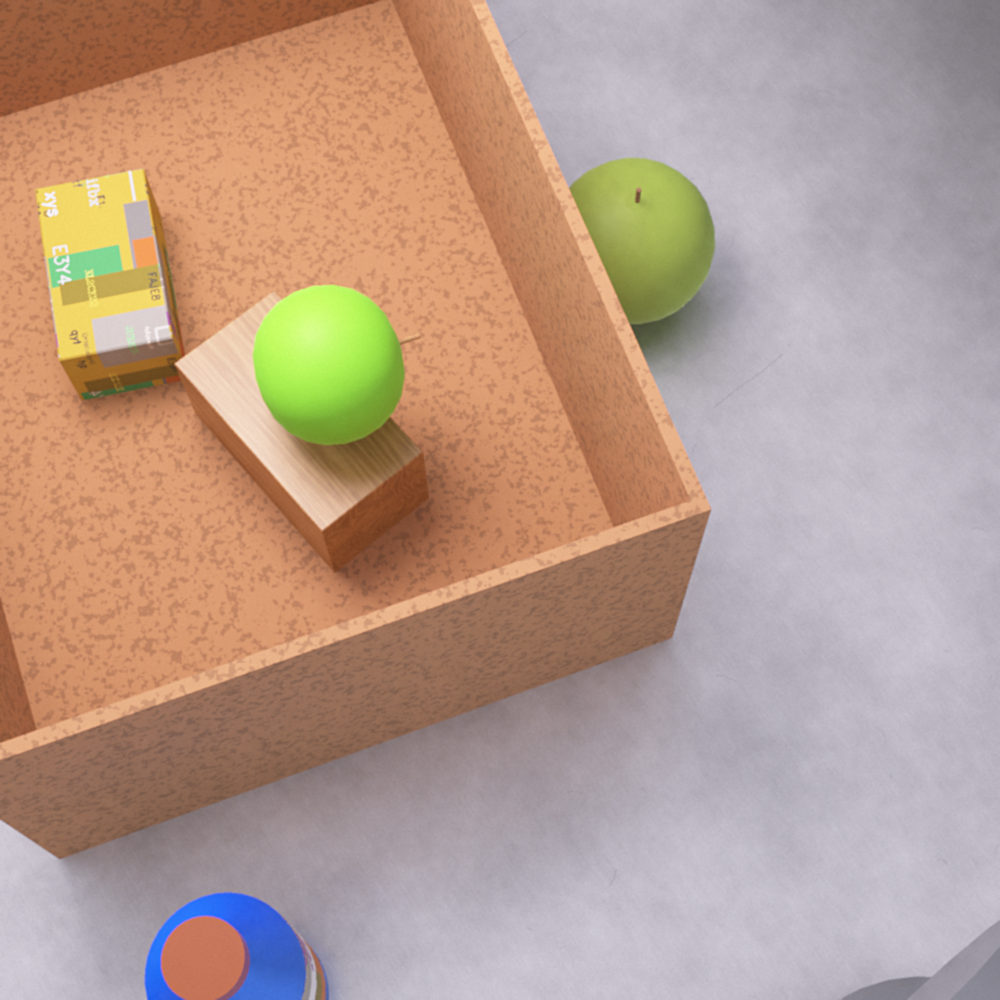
**Range to the bottle located at <232, 954>? No need to be exact.**
about 0.60 m

**Say whether the box located at <110, 284> is located less than 0.35 m from the camera that shot this. True or false?**
false

**The spot at pixel <512, 170> — depth? No need to be exact.**
about 0.77 m

**which one closer to camera, the block located at <294, 469> or the spot at pixel <310, 54>?**
the block located at <294, 469>

**What's the distance to the spot at pixel <437, 56> from the camera position? No need to be exact.**
about 0.85 m

